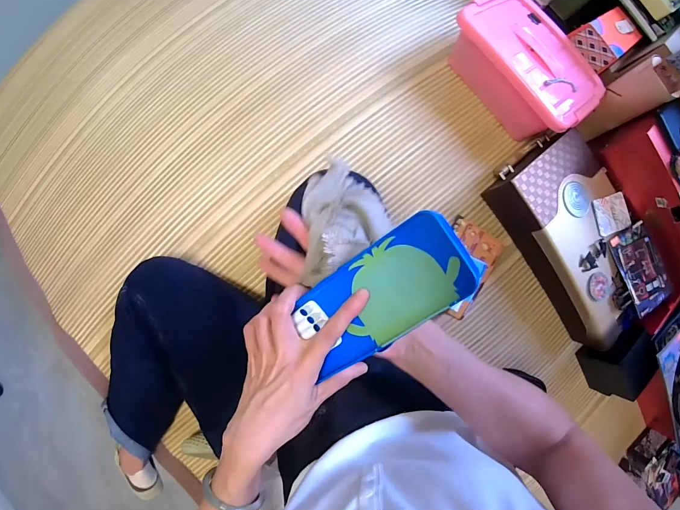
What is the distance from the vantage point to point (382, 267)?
30.5 centimetres

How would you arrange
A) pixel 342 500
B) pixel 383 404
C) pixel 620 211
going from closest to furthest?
pixel 342 500
pixel 383 404
pixel 620 211

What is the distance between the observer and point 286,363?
0.319m

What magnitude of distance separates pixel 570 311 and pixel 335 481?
517mm

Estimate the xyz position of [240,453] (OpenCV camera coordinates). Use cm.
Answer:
(-9.0, 17.6, 29.1)

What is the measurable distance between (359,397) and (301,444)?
3.55 inches

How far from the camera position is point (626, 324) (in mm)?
511

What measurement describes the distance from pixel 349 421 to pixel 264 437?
11.7 centimetres

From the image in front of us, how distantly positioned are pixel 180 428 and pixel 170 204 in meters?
0.417

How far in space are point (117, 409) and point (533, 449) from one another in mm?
634

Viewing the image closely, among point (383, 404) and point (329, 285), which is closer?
point (329, 285)

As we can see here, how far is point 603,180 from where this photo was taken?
52.9 cm

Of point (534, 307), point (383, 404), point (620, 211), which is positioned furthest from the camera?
point (534, 307)

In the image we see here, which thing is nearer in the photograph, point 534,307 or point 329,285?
point 329,285

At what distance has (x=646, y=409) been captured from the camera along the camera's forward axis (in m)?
0.611

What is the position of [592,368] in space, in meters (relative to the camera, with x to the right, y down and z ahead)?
(0.512, 0.209, 0.597)

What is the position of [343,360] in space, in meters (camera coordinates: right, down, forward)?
(0.003, 0.096, 0.328)

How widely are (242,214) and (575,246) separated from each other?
559 mm

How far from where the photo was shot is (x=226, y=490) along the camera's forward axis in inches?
11.25

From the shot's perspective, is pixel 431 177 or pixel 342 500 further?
pixel 431 177

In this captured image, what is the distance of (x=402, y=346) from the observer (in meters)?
0.340

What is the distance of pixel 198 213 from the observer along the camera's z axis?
0.605 m

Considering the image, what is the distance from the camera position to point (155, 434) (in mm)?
554
